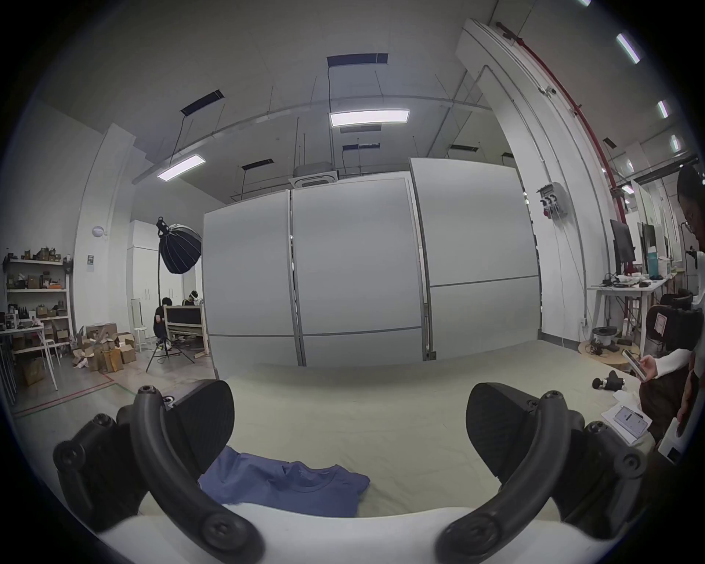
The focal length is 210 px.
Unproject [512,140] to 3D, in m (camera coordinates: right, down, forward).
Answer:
(2.285, -2.052, 1.933)

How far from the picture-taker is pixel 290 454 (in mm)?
463

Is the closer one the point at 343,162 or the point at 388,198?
the point at 388,198

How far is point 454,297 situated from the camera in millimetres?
1502

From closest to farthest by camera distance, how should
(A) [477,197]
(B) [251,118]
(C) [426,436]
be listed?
(C) [426,436] → (A) [477,197] → (B) [251,118]

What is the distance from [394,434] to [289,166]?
7965 mm

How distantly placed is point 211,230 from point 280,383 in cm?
159.8

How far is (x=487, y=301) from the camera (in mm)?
1482

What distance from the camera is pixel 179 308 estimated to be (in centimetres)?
293.3

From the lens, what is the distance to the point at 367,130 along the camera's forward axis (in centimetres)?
516.4

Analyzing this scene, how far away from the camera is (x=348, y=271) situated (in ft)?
5.188

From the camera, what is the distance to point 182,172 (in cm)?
277.0

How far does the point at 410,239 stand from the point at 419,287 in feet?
1.238

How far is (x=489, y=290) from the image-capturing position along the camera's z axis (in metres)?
1.483

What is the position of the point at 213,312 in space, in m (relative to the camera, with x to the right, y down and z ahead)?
(-1.303, 0.277, 1.661)

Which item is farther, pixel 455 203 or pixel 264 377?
pixel 455 203

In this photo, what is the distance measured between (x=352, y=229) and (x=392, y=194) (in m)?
0.439

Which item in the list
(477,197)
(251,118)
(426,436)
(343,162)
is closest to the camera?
(426,436)

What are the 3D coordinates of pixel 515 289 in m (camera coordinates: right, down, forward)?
(1.424, 0.057, 1.466)

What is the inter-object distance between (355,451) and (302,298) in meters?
1.247

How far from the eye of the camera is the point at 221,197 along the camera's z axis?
7.504 meters

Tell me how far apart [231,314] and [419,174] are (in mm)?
2020

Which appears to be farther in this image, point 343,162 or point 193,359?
point 343,162
